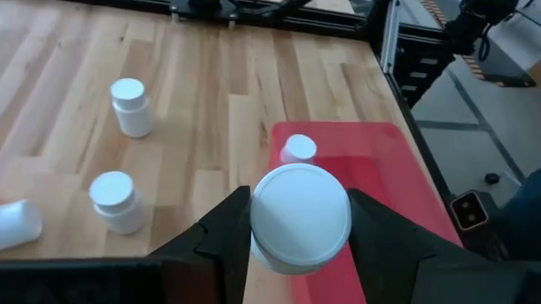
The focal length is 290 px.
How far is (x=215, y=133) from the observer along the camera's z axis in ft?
1.351

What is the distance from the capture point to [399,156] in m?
0.388

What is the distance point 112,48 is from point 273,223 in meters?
0.497

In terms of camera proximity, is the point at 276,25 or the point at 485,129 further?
the point at 485,129

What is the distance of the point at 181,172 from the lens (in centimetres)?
36.6

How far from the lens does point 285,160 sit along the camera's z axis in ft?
1.104

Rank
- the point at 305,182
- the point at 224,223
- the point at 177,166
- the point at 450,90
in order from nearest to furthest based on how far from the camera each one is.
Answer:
1. the point at 224,223
2. the point at 305,182
3. the point at 177,166
4. the point at 450,90

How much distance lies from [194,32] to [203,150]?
27.2 cm

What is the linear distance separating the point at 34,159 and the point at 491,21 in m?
0.890

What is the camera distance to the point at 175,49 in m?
0.500

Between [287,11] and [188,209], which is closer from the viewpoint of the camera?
[188,209]

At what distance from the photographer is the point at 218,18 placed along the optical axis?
0.554m

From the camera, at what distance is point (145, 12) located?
1.784 ft

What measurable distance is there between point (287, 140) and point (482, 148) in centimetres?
212.1

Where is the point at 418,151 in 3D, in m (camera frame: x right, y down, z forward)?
(0.250, -0.001, 0.474)

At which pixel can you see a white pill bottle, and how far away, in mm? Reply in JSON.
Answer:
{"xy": [300, 212], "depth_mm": 96}

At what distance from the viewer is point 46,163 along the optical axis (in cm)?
33.7

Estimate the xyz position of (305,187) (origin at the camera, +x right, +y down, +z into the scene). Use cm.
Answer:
(1.2, 1.2, 9.9)
